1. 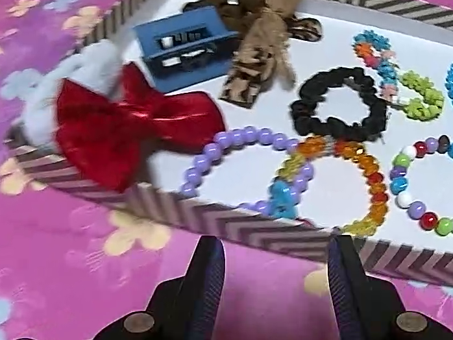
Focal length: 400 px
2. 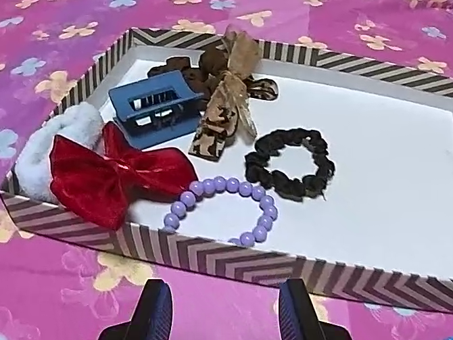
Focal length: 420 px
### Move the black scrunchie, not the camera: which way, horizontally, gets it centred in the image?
left

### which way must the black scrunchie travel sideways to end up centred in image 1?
left

